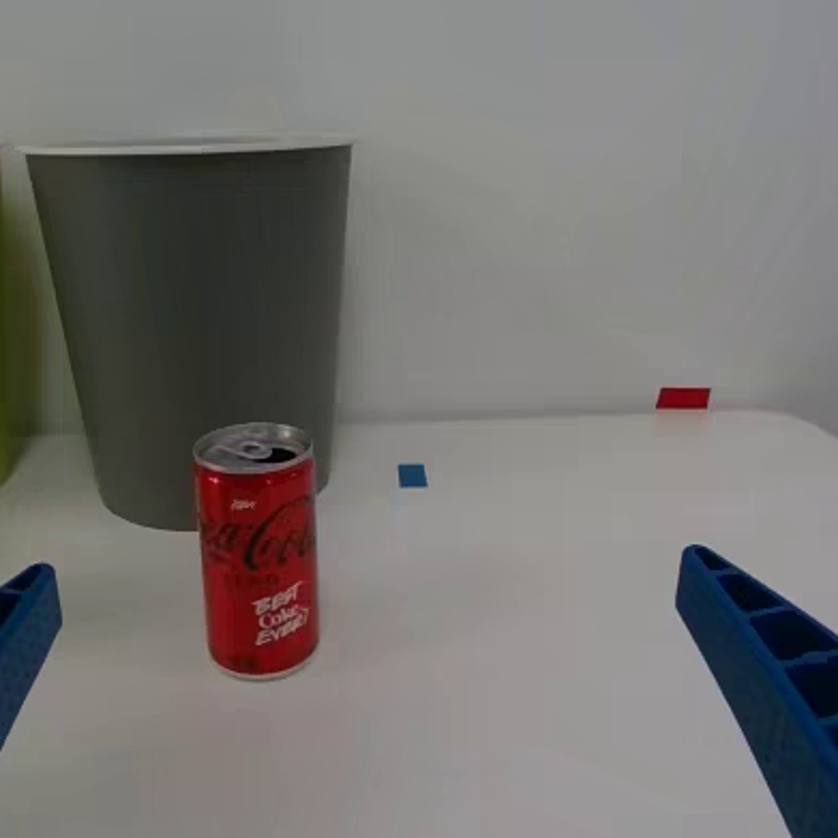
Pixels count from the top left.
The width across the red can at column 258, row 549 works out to 50 millimetres.
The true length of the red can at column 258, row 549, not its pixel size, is 113 millimetres.
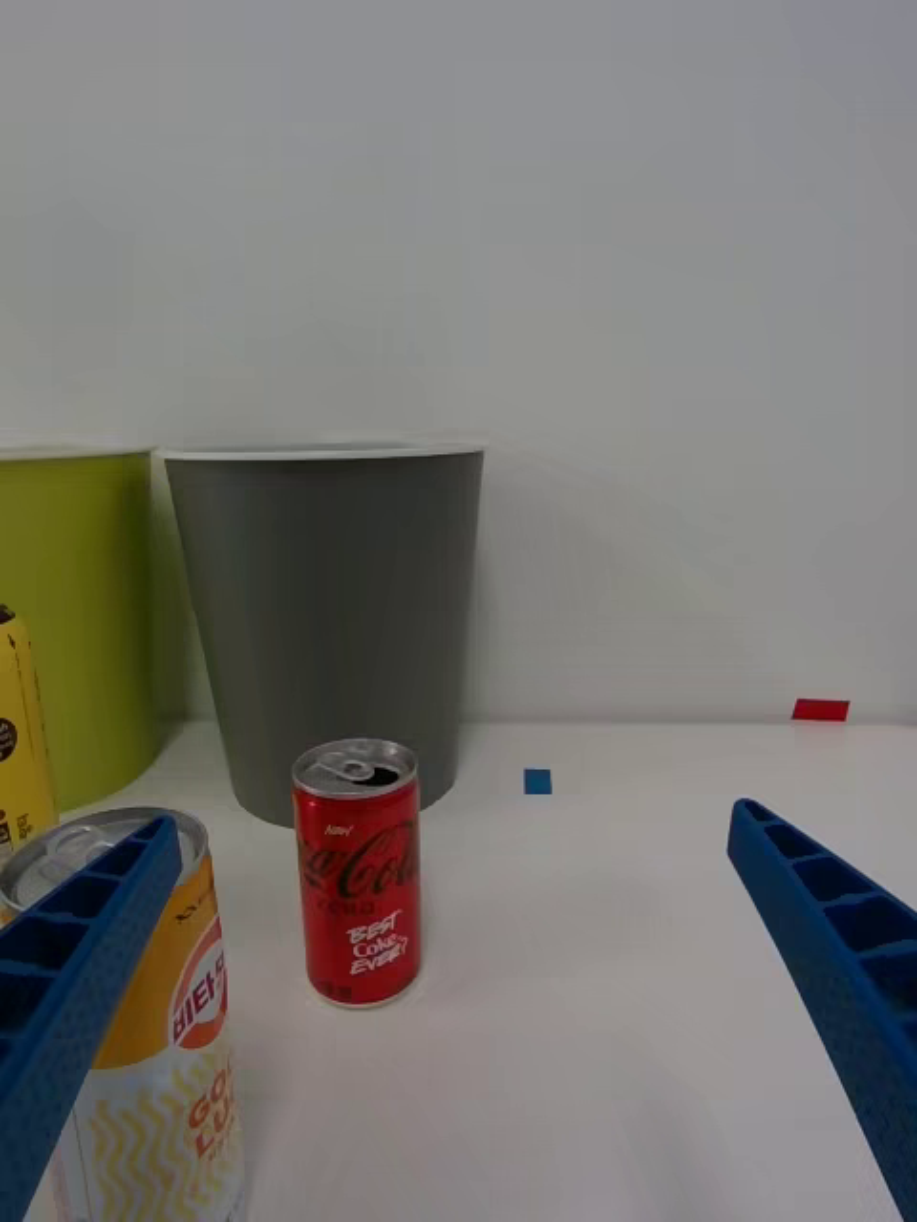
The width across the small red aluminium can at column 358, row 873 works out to 51 millimetres.
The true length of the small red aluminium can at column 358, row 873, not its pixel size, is 113 millimetres.
